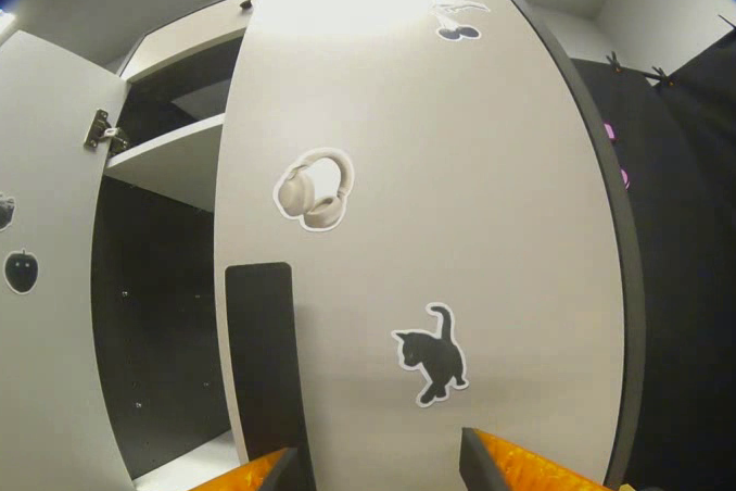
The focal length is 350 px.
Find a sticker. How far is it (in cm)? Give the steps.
Location: (427, 349)
Opposite edges: (400, 362), (458, 346)
Span in pixels = sqrt((458 - 400)^2 + (362 - 346)^2) = 60 px
True span ≈ 3.9 cm
Distance from the camera = focal length * true span / span in pixels = 350 * 3.9 / 60 = 22.8 cm
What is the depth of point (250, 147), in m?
0.232
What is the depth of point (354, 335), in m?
0.219
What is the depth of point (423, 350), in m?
0.213
